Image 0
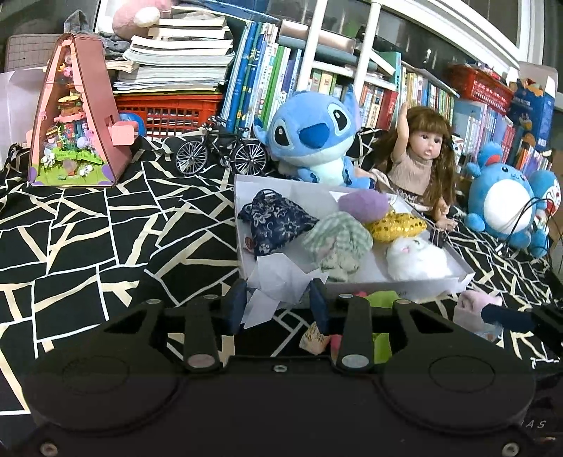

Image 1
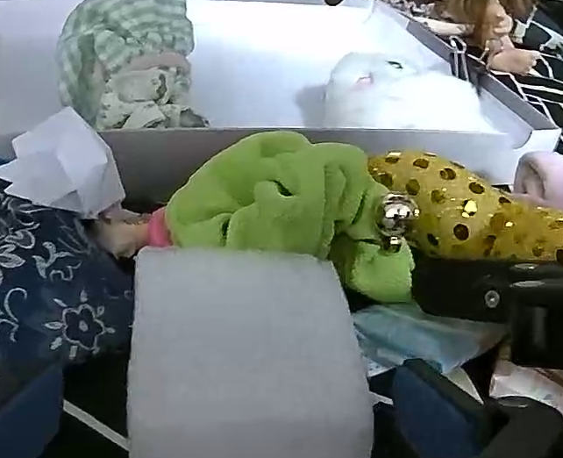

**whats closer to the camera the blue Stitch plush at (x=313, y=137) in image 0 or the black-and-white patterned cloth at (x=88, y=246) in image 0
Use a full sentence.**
Of the black-and-white patterned cloth at (x=88, y=246) in image 0 and the blue Stitch plush at (x=313, y=137) in image 0, the one nearer the lens is the black-and-white patterned cloth.

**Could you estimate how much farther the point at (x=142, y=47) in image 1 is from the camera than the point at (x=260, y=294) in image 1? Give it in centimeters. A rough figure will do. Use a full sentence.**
From the viewpoint, the point at (x=142, y=47) in image 1 is farther than the point at (x=260, y=294) in image 1 by approximately 13cm.

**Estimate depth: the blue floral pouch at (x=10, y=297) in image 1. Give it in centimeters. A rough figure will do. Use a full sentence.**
The range from the camera to the blue floral pouch at (x=10, y=297) in image 1 is 17cm.

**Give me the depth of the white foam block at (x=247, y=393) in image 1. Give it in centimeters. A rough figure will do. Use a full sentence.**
Looking through the camera, the white foam block at (x=247, y=393) in image 1 is about 13cm away.

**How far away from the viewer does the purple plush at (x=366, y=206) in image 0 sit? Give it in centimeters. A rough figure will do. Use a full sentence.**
The estimated depth of the purple plush at (x=366, y=206) in image 0 from the camera is 30cm.

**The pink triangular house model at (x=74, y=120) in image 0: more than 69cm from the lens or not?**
no

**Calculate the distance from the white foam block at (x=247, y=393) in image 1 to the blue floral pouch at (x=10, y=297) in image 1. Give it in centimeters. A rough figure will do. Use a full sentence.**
The white foam block at (x=247, y=393) in image 1 and the blue floral pouch at (x=10, y=297) in image 1 are 8cm apart.

